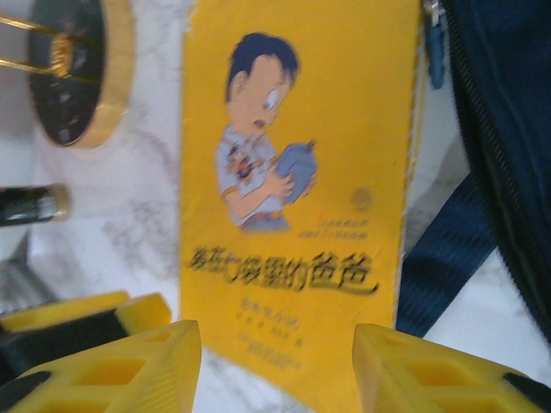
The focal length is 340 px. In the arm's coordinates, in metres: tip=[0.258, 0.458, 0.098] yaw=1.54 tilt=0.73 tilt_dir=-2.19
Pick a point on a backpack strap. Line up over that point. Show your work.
Backpack strap: at (439, 267)
Spot straight below the gripper: (363, 290)
Error right in the picture ≈ 0.026 m
Error up in the picture ≈ 0.011 m
Picture right, in the arm's axes = (cos(yaw), sin(yaw)) = (cos(1.54), sin(1.54)) = (0.031, 1.000)
Picture up, in the arm's axes = (-sin(yaw), cos(yaw)) = (-1.000, 0.031)
Move = error right × picture right + error up × picture up = 0.026 × (0.031, 1.000) + 0.011 × (-1.000, 0.031) = (-0.010, 0.026) m
New position = tip + move = (0.258, 0.458) + (-0.010, 0.026) = (0.248, 0.484) m
Length of the move = √((-0.010)² + 0.026²) = 0.028 m
Lined up to begin with (within 0.02 m)? 0.028 ≥ 0.02, so no
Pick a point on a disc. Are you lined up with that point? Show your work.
Disc: at (82, 69)
Spot straight below the gripper: (363, 290)
Error right in the picture ≈ -0.229 m
Error up in the picture ≈ 0.138 m
Picture right, in the arm's axes = (cos(yaw), sin(yaw)) = (cos(1.54), sin(1.54)) = (0.031, 1.000)
Picture up, in the arm's axes = (-sin(yaw), cos(yaw)) = (-1.000, 0.031)
Move = error right × picture right + error up × picture up = -0.229 × (0.031, 1.000) + 0.138 × (-1.000, 0.031) = (-0.145, -0.225) m
New position = tip + move = (0.258, 0.458) + (-0.145, -0.225) = (0.113, 0.233) m
Length of the move = √((-0.145)² + (-0.225)²) = 0.268 m
Lined up (within 0.02 m)? 0.268 ≥ 0.02, so no
